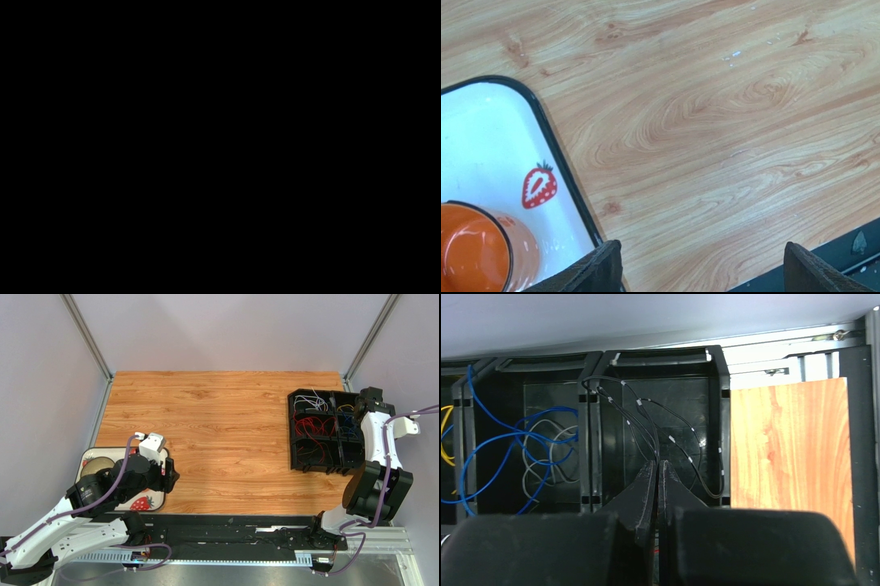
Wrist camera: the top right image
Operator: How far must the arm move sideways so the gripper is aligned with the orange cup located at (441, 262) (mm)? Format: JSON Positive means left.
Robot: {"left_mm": 219}
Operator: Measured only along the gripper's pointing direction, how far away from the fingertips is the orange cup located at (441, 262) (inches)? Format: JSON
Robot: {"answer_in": 3.3}
